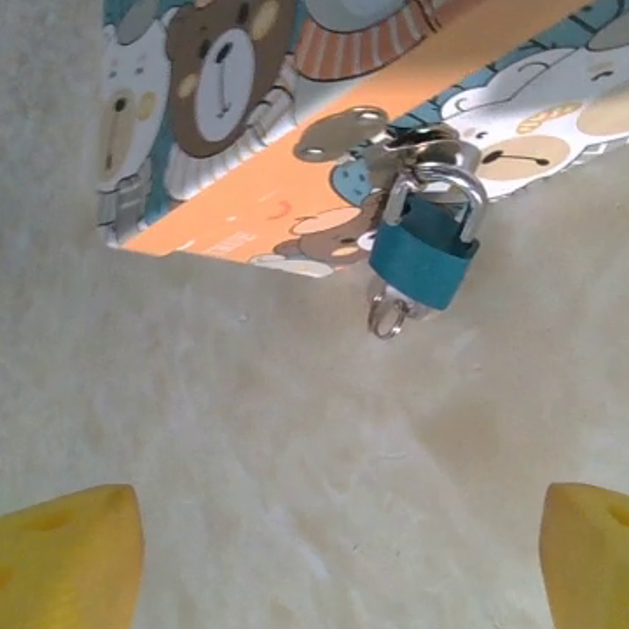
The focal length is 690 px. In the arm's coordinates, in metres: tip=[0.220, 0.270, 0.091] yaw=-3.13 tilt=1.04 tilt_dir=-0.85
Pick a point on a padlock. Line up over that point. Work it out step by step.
Padlock: at (428, 261)
Spot straight below the gripper: (623, 489)
Error right in the image ≈ -0.029 m
Error up in the image ≈ 0.052 m
Image right, in the arm's axes = (cos(yaw), sin(yaw)) = (cos(-3.13), sin(-3.13)) = (-1.000, -0.012)
Image up, in the arm's axes = (-sin(yaw), cos(yaw)) = (0.012, -1.000)
Move = error right × image right + error up × image up = -0.029 × (-1.000, -0.012) + 0.052 × (0.012, -1.000) = (0.030, -0.052) m
Target = tip + move = (0.220, 0.270) + (0.030, -0.052) = (0.250, 0.218) m
Length of the move = √(0.030² + (-0.052)²) = 0.060 m
Lined up already (within 0.02 m)? 0.060 ≥ 0.02, so no
